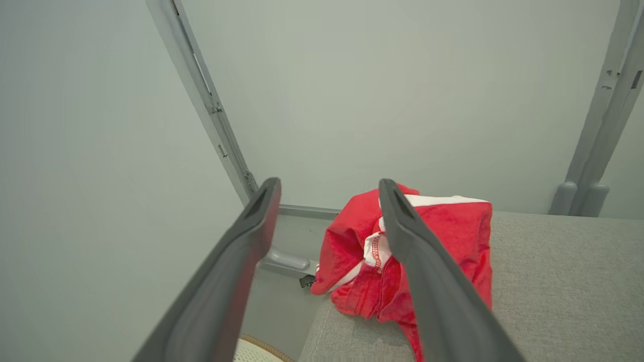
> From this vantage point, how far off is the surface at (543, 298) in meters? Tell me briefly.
Maybe 0.262 metres.
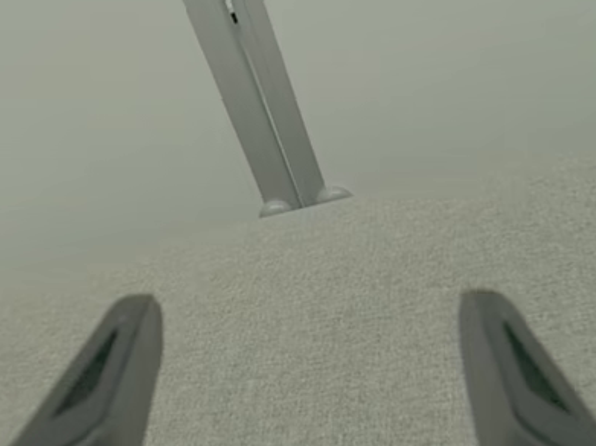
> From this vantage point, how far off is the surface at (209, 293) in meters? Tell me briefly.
Maybe 0.411 metres.
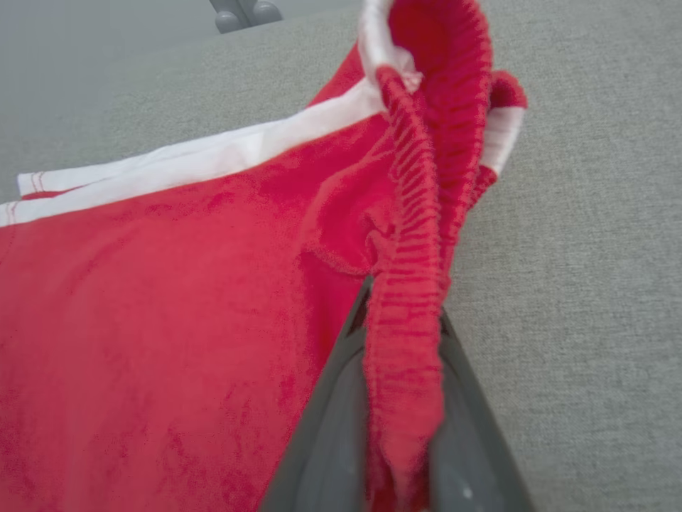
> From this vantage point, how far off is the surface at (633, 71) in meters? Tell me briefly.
Maybe 0.166 metres.
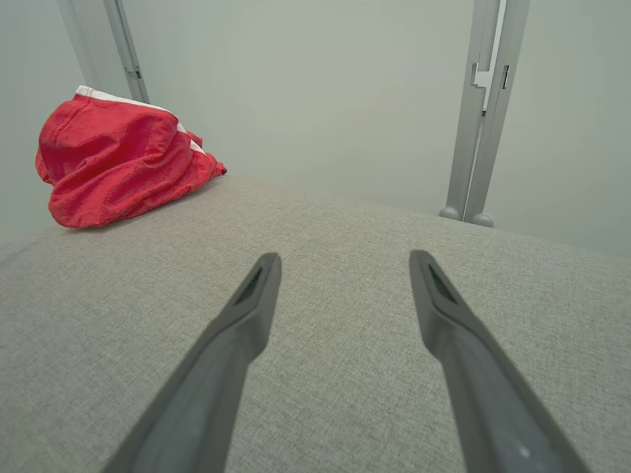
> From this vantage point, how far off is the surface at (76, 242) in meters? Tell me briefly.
Maybe 0.363 metres.
